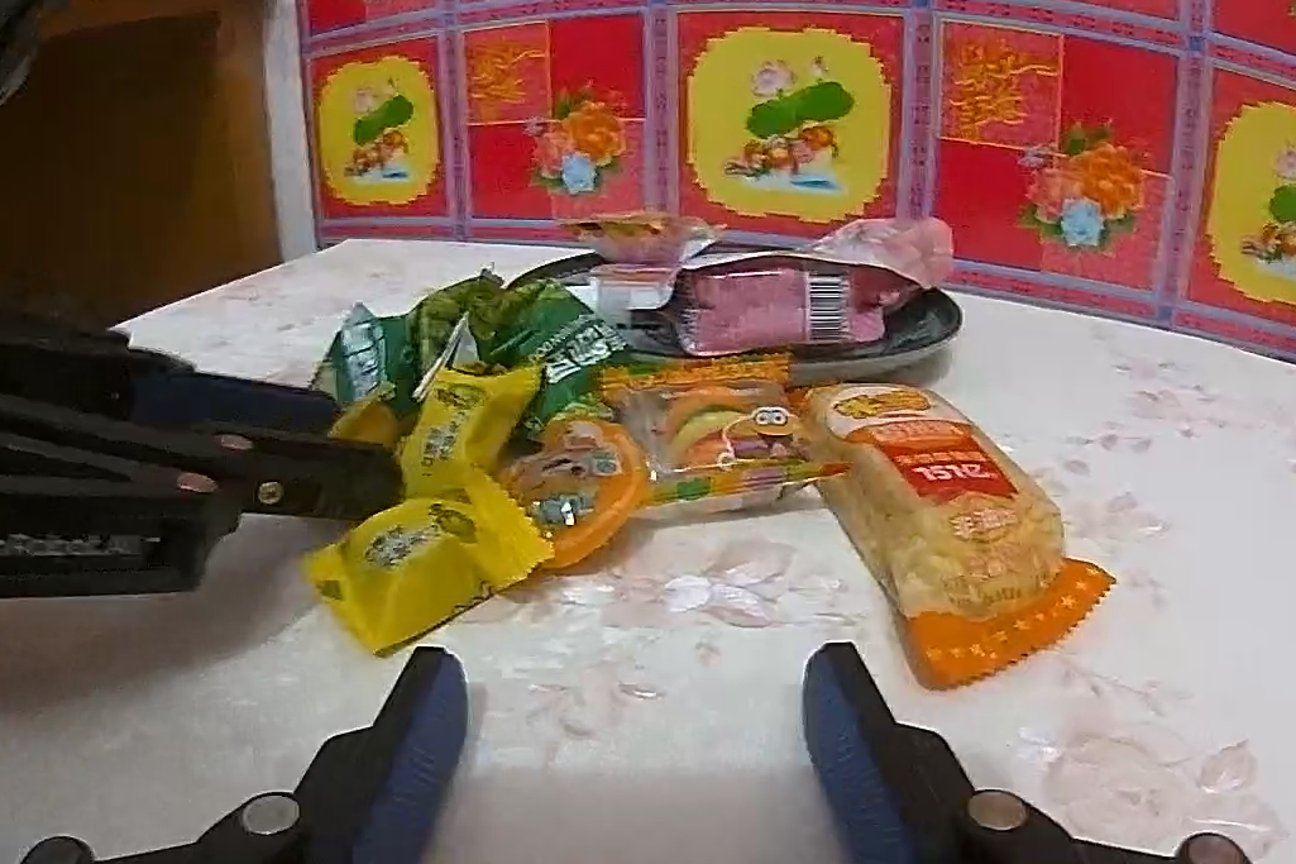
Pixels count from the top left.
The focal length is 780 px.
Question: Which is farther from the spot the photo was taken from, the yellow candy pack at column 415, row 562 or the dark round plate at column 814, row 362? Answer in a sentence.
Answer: Of the yellow candy pack at column 415, row 562 and the dark round plate at column 814, row 362, the more remote from the camera is the dark round plate.

